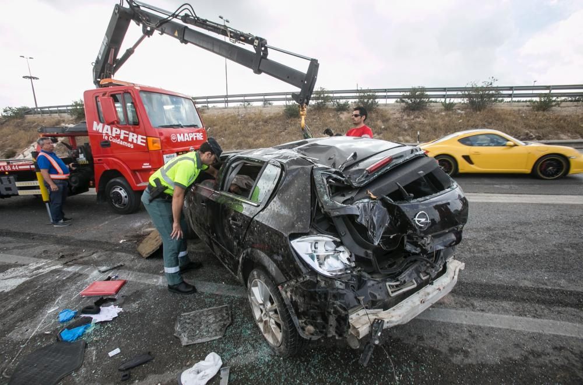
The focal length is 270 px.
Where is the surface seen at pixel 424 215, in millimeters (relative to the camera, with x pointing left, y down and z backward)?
(-963, 164, -1952)

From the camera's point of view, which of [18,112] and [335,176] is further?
[18,112]

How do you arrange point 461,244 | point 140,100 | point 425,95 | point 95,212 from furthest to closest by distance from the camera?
1. point 425,95
2. point 95,212
3. point 140,100
4. point 461,244

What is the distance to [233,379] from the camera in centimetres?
186

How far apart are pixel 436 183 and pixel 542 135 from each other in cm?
1447

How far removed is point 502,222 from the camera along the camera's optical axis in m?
4.14

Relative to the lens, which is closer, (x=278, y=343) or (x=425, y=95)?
(x=278, y=343)

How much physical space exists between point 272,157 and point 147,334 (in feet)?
6.17

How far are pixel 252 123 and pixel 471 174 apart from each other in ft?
42.1

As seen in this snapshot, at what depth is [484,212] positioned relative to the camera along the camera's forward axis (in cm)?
461

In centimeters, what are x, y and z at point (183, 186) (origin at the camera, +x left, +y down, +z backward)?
(107, -6, -267)

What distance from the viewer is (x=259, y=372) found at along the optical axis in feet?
6.23

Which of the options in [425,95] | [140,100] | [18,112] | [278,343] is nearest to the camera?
[278,343]

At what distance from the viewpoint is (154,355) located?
210 centimetres

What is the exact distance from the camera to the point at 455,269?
215 cm

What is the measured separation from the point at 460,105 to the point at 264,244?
17.9 meters

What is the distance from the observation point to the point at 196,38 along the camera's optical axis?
6082 millimetres

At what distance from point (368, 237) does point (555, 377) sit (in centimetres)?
142

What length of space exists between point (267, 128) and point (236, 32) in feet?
35.1

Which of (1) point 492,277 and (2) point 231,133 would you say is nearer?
(1) point 492,277

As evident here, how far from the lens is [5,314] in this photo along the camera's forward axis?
2688mm

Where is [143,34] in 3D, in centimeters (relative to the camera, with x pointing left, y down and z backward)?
(364, -391, -665)

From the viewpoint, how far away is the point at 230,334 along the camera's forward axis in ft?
7.41
